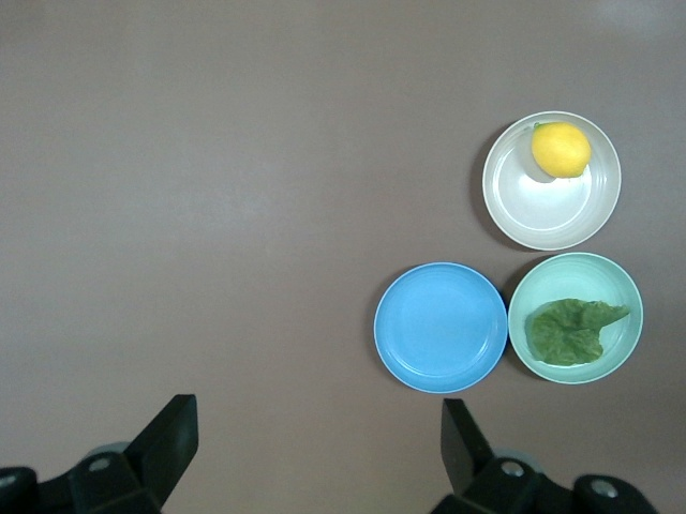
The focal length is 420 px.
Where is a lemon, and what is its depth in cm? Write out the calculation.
Pixel: (562, 149)
Edges: (561, 122), (561, 178)
Apparent span = 178 - 122 = 56 px
Real span ~ 7.7 cm
Distance = focal length * real span / apparent span = 420 * 7.7 / 56 = 57.8 cm
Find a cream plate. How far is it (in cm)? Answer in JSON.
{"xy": [547, 209], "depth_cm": 61.1}
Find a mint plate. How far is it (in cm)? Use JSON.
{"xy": [622, 289], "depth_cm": 61.0}
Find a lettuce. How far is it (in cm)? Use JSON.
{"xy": [571, 332], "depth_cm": 60.8}
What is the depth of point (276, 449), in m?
0.657
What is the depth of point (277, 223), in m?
0.630
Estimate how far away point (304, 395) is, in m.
0.649
